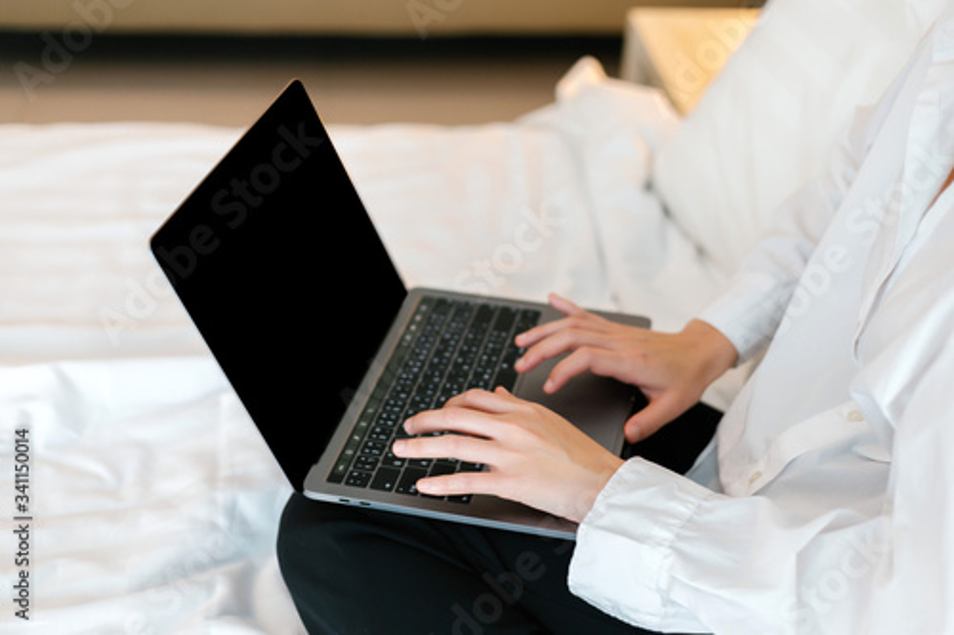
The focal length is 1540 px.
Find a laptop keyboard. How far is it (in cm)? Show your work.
Location: (428, 384)
Endpoints: (353, 485), (495, 306)
Size in pixels = sqrt((495 - 353)^2 + (485 - 306)^2) = 228 px
True size: about 17.4 cm
Depth = focal length * true size / size in pixels = 1540 * 17.4 / 228 = 117.5 cm
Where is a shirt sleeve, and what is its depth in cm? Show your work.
Location: (788, 246)
Endpoints: (729, 340), (886, 100)
Size in pixels = sqrt((886 - 729)^2 + (340 - 100)^2) = 287 px
True size: about 22.0 cm
Depth = focal length * true size / size in pixels = 1540 * 22.0 / 287 = 118.0 cm
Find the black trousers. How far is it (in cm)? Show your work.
Location: (447, 565)
Endpoints: (290, 592), (703, 447)
Size in pixels = sqrt((703 - 290)^2 + (592 - 447)^2) = 438 px
True size: about 29.0 cm
Depth = focal length * true size / size in pixels = 1540 * 29.0 / 438 = 102.0 cm
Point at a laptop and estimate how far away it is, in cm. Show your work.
Location: (350, 328)
Endpoints: (197, 187), (571, 534)
Size in pixels = sqrt((571 - 197)^2 + (534 - 187)^2) = 510 px
True size: about 36.4 cm
Depth = focal length * true size / size in pixels = 1540 * 36.4 / 510 = 109.9 cm
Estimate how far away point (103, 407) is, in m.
1.163
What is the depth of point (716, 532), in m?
0.965
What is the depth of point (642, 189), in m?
1.470
